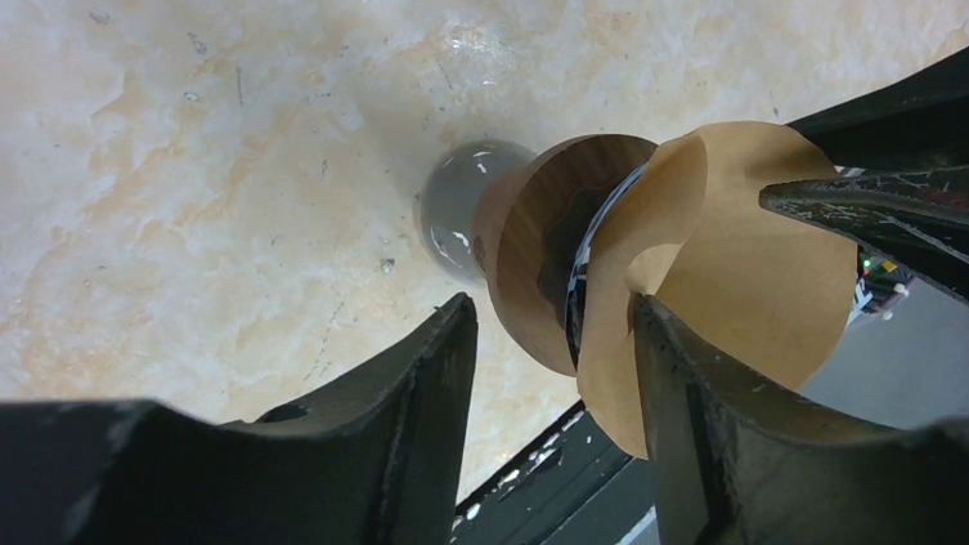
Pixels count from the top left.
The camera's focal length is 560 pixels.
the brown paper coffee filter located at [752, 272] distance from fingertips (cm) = 7.2
